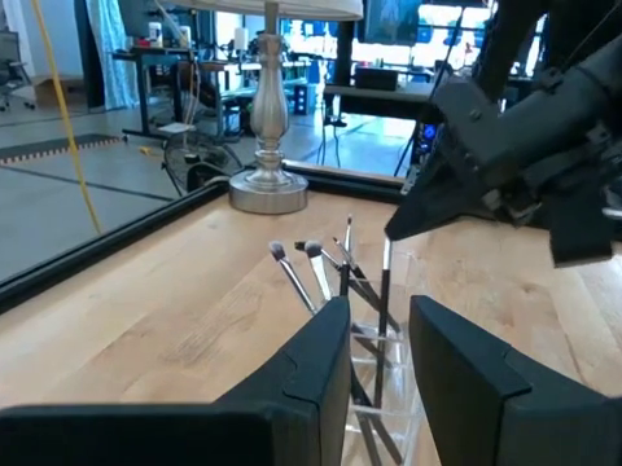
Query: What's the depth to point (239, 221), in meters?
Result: 0.609 meters
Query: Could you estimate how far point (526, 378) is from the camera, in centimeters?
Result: 6.1 centimeters
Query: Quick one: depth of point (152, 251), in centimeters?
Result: 50.7 centimeters
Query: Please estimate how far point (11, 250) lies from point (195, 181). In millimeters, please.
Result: 2042 millimeters
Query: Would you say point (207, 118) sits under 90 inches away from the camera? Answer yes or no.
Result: no
